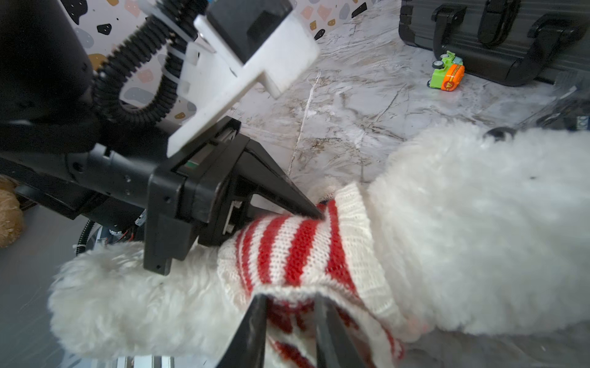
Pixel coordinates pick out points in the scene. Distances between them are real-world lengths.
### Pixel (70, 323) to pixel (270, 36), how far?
17.7 centimeters

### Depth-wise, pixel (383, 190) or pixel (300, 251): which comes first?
Pixel (300, 251)

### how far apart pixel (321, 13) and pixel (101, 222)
67.3 centimeters

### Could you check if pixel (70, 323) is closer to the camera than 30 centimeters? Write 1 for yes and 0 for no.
1

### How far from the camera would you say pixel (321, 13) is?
58.3 centimeters

